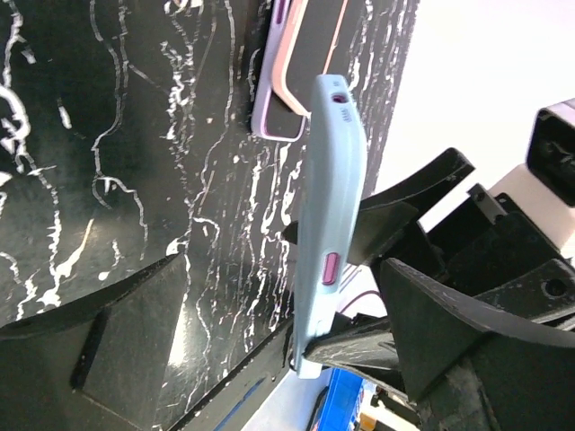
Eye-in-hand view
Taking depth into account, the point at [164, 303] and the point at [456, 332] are 94 mm apart.
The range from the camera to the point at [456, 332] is 81 mm.
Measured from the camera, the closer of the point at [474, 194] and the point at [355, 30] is the point at [474, 194].
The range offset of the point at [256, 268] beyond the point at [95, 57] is 220 mm.
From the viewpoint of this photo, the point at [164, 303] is 124 mm away.
